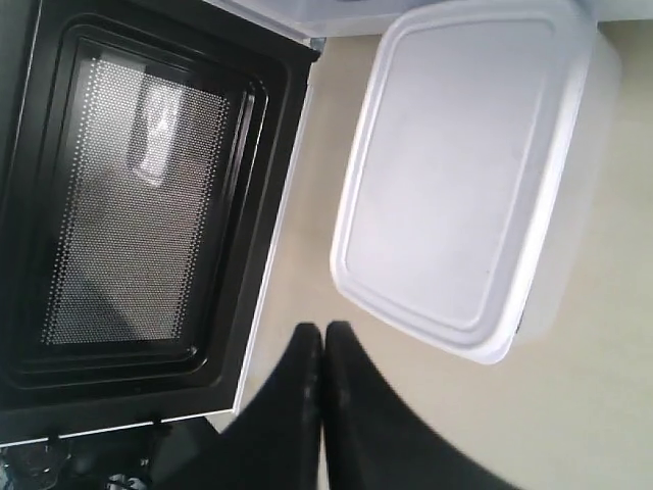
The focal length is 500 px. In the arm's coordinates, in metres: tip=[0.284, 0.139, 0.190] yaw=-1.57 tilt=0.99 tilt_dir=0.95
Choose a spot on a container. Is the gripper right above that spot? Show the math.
Container: pixel (459, 174)
Going straight down, the gripper lands at: (640, 335)
Gap right in the image ≈ -0.060 m
Gap up in the image ≈ 0.082 m
Image right, in the arm's axes = (cos(yaw), sin(yaw)) = (cos(-1.57), sin(-1.57)) = (0.001, -1.000)
Image up, in the arm's axes = (-sin(yaw), cos(yaw)) = (1.000, 0.001)
Move = gap right × image right + gap up × image up = -0.060 × (0.001, -1.000) + 0.082 × (1.000, 0.001) = (0.082, 0.060) m
Target = tip + move = (0.284, 0.139) + (0.082, 0.060) = (0.366, 0.199) m
Length of the move = √(0.082² + 0.060²) = 0.102 m
Lined up (within 0.02 m)? 0.102 ≥ 0.02, so no
